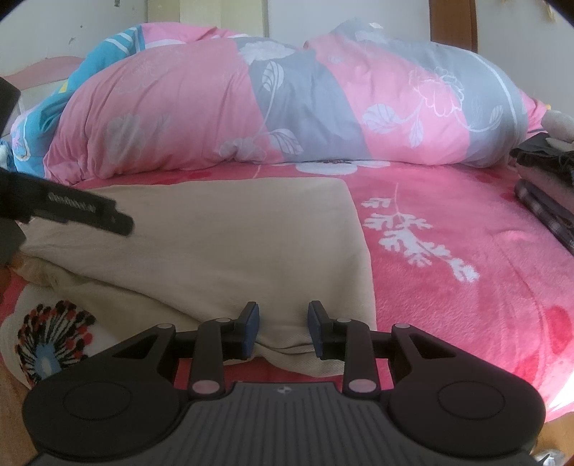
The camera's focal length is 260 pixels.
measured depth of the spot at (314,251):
0.214 m
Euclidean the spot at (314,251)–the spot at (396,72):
0.407 m
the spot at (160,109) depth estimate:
0.378 m
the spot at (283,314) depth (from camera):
0.148 m
